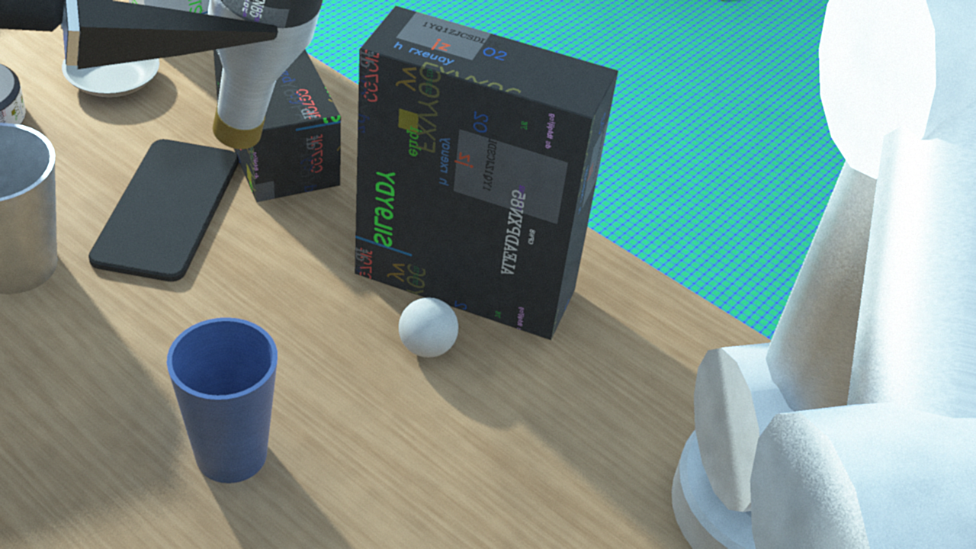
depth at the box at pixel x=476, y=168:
0.838 metres.
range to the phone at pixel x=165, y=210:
0.973 metres.
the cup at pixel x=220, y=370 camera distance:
0.802 metres.
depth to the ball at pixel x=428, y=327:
0.870 metres.
